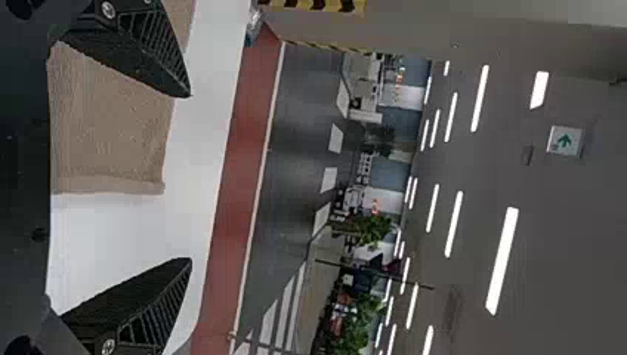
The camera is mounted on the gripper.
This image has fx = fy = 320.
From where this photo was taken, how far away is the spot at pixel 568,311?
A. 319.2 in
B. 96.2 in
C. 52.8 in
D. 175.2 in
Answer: B
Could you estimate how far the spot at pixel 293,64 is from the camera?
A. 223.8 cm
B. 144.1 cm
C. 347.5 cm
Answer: C
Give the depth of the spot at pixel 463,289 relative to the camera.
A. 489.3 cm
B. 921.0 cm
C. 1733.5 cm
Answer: A
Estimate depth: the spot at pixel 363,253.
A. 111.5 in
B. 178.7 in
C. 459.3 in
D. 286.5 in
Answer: C
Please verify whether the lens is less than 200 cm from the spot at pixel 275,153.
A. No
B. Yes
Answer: A
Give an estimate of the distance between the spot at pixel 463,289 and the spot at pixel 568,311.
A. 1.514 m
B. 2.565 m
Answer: B
